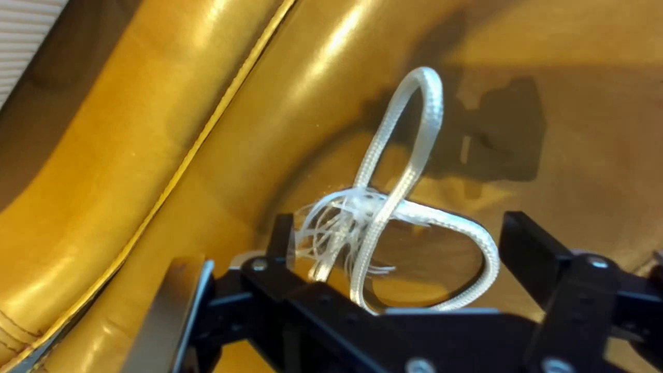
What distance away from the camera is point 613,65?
6.54 inches

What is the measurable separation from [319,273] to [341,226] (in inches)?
1.15

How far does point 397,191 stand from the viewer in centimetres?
18.2

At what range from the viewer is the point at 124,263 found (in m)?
0.23

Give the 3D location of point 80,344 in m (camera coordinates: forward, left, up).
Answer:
(0.233, 0.154, -0.097)

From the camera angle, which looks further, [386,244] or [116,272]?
[116,272]

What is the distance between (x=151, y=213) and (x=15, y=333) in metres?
0.10

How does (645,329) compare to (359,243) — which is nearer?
(645,329)

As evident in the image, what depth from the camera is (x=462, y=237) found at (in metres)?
0.19

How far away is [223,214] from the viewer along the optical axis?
0.695 ft

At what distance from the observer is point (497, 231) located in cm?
19.0

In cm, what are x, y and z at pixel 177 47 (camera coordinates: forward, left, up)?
(18.8, 7.6, 6.9)

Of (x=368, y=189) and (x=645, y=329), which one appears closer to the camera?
(x=645, y=329)

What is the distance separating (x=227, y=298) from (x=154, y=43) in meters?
0.14

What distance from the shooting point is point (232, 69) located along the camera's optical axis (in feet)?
0.62

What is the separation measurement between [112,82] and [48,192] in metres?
0.08

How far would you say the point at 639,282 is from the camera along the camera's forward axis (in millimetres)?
107

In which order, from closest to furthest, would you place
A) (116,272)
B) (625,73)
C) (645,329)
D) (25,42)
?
(645,329)
(625,73)
(25,42)
(116,272)

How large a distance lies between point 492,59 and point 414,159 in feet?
0.19

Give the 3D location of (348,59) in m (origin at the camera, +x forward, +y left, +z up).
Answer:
(0.181, -0.009, 0.060)

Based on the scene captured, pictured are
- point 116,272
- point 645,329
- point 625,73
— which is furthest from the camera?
point 116,272

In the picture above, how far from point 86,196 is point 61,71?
6.9 cm

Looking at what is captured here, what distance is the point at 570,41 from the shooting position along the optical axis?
166 millimetres
